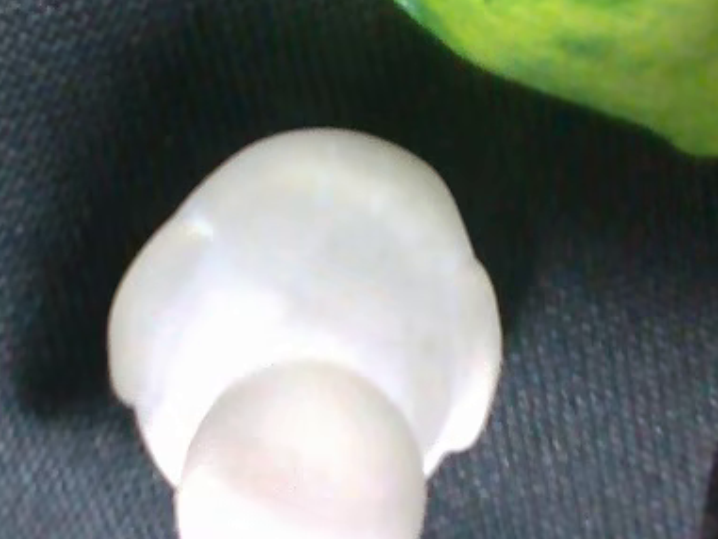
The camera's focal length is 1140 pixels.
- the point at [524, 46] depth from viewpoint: 3.6 in
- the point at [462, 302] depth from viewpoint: 4.9 in
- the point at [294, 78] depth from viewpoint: 5.2 in
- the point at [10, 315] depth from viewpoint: 5.7 in
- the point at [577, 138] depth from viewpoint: 5.5 in
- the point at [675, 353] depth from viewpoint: 6.0 in
